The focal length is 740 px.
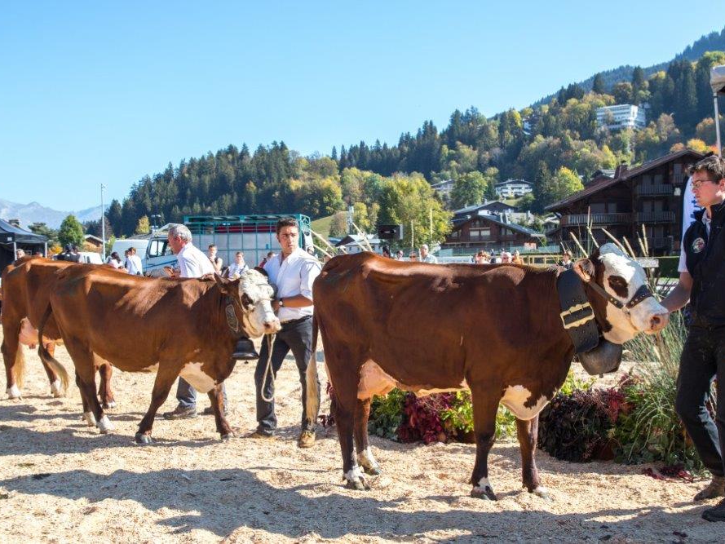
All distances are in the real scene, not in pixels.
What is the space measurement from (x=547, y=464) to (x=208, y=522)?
9.53 feet

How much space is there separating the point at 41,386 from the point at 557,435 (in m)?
7.43

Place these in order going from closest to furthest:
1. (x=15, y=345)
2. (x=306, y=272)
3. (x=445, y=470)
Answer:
(x=445, y=470) < (x=306, y=272) < (x=15, y=345)

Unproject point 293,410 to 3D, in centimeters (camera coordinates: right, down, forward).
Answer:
(-78, 158, 848)

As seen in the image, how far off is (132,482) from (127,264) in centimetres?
1651

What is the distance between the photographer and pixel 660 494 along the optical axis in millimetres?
5257

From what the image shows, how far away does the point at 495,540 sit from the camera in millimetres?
4394

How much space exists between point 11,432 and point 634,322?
6.23 metres

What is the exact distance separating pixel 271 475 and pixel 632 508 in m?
2.67

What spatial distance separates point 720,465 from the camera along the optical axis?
484 centimetres

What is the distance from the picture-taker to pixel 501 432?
688cm

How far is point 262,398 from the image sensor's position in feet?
23.9

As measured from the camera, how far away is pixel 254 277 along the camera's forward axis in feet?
22.8

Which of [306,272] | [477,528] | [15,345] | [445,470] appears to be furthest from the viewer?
[15,345]

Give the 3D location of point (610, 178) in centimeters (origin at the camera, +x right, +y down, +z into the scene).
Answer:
(2612, -988, 7745)

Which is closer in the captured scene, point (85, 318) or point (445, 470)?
point (445, 470)

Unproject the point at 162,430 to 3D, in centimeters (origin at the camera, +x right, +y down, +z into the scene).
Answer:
(-207, 164, 774)

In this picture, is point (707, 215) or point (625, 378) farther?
point (625, 378)

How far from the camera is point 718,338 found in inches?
178

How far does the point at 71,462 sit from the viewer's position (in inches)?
248

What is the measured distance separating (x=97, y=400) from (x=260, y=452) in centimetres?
210

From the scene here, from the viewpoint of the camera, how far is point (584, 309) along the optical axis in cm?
476

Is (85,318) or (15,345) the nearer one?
(85,318)
